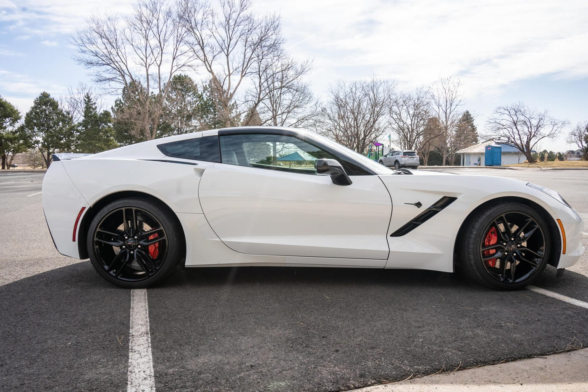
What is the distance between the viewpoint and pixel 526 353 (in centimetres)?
205

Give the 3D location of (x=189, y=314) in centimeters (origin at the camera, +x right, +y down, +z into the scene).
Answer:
(-71, 80, 267)

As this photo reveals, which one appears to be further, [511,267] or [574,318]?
[511,267]

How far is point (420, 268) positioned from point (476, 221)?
0.55 metres

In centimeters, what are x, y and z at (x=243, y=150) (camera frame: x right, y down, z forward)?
(-41, -37, 320)

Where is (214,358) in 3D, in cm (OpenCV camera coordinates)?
(-41, 84, 205)

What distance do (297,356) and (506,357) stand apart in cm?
107

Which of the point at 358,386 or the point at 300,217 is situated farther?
the point at 300,217

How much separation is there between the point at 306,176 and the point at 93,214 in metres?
1.81

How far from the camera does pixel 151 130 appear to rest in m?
44.3

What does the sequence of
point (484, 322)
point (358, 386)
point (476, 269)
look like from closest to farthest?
point (358, 386) < point (484, 322) < point (476, 269)

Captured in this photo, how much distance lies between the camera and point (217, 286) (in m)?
3.28

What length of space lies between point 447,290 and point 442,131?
51.5 meters

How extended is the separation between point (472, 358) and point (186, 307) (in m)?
1.84

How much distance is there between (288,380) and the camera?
1.83m

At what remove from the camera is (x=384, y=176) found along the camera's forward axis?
3059 millimetres

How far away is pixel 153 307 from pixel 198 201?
839mm

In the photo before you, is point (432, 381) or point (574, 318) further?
point (574, 318)

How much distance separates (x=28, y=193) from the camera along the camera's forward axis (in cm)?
1207

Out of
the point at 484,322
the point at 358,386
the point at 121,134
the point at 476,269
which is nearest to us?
the point at 358,386

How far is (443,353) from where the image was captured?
207 cm

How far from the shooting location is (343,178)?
9.75 feet

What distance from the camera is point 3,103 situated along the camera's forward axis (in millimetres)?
47250
